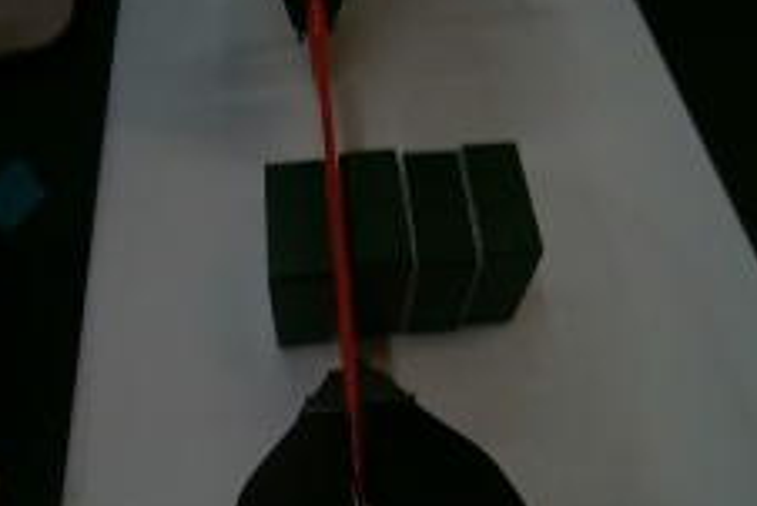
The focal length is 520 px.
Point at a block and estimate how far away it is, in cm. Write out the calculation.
Location: (440, 226)
Edges: (417, 241), (473, 241)
Apparent size = 473 - 417 = 56 px
True size ≈ 1.8 cm
Depth = focal length × true size / apparent size = 520 × 1.8 / 56 = 16.7 cm
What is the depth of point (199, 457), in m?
0.172
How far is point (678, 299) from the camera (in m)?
0.197
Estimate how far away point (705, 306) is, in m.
0.196
